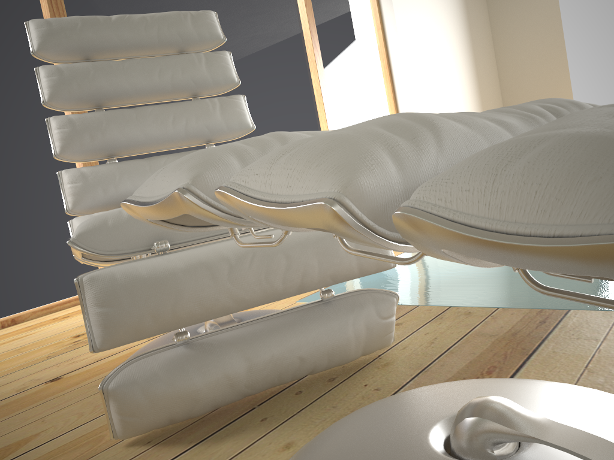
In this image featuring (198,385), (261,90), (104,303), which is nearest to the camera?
(104,303)

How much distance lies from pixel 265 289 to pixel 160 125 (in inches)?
30.5

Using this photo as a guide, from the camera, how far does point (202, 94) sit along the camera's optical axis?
1639 mm

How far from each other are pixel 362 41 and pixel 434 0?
3.93ft

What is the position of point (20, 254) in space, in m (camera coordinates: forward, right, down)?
(2.27, -1.22, 0.17)

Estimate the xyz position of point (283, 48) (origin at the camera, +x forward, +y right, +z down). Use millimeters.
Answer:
(3632, -162, -1130)

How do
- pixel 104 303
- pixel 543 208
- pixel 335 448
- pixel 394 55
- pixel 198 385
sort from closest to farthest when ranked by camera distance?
1. pixel 543 208
2. pixel 335 448
3. pixel 104 303
4. pixel 198 385
5. pixel 394 55

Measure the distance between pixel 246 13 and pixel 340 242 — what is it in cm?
325

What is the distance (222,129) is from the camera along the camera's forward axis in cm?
157

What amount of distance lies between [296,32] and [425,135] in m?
3.59

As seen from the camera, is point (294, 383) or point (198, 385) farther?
point (294, 383)

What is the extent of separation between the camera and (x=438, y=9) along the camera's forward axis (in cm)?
511

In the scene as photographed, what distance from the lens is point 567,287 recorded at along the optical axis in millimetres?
1301

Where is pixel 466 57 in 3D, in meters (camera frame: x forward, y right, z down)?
(5.48, 1.64, -1.62)

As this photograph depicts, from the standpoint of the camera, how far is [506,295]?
1.33 meters

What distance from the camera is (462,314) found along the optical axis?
124 centimetres

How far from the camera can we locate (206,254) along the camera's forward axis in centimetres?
88

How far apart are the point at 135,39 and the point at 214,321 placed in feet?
2.92

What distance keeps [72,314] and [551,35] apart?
5.48m

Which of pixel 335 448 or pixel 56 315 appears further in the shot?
pixel 56 315

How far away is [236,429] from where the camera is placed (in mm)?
874

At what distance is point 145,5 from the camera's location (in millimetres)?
2846

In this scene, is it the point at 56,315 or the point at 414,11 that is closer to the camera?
the point at 56,315
